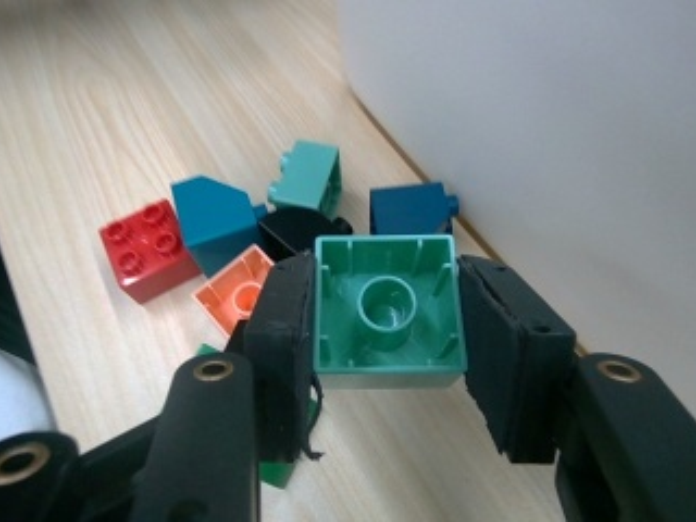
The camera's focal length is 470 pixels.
So how far away from us is the green square plastic brick at (386, 312) in this picture, in metres?
~0.113 meters
What's the range from the camera to the surface at (283, 451), in metres?
~0.076 meters
Checking: how far is the surface at (351, 51) from my camera right now, in metres?
~0.213 meters
